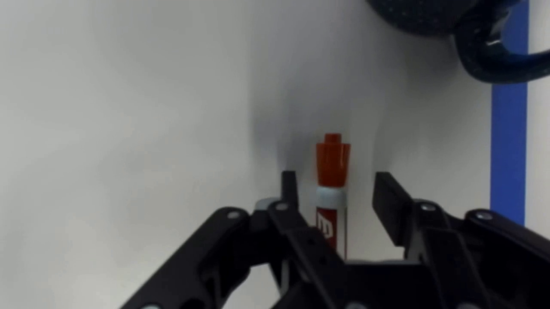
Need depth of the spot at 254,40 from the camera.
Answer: 6.8 inches
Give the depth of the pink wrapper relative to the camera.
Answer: I can't tell, because I don't see any pink wrapper.
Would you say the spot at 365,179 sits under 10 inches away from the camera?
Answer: Yes
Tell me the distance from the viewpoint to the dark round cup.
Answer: 6.3 inches
